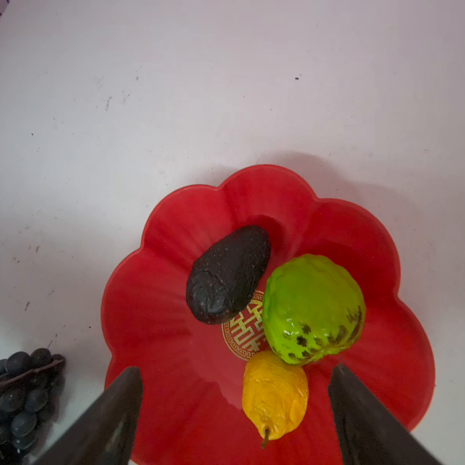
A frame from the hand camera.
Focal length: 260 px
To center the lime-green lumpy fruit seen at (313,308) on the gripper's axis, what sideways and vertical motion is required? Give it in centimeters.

5.2 right / 3.2 down

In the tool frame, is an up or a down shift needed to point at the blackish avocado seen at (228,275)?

down

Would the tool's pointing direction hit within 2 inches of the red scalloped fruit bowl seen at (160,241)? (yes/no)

No

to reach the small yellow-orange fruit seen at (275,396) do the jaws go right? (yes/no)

Yes

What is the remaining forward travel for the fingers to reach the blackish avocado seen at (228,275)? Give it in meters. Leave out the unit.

0.109

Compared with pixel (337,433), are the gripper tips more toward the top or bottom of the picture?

Top

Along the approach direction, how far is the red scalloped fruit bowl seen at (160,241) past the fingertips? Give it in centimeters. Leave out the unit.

15.5

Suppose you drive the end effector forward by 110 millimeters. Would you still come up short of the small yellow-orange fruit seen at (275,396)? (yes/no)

No

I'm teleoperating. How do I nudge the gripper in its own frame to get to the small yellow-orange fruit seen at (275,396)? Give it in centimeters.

3.0 right / 9.3 down / 5.3 forward

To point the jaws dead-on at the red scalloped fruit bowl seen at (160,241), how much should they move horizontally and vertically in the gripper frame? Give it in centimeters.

6.9 left / 3.2 down

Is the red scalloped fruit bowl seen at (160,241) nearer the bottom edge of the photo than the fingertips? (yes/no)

No

